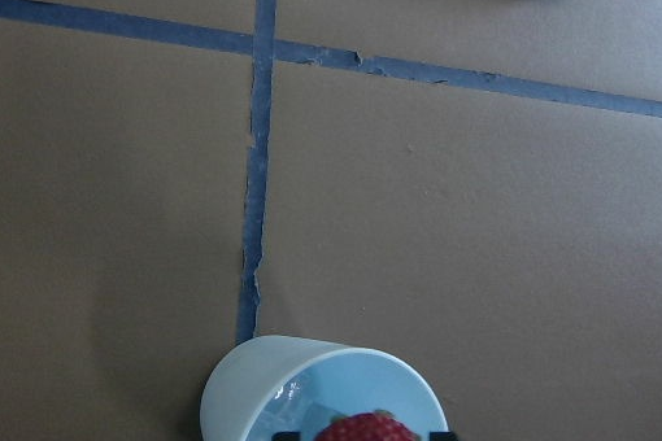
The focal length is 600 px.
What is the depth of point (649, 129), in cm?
37.3
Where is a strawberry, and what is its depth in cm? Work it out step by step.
Location: (367, 431)
Edge pixels: (322, 431), (410, 431)
Apparent size = 410 - 322 = 88 px
Actual size ≈ 2.4 cm
Distance = focal length × actual size / apparent size = 600 × 2.4 / 88 = 16.4 cm
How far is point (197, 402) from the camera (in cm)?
25.1
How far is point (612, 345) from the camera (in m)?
0.34
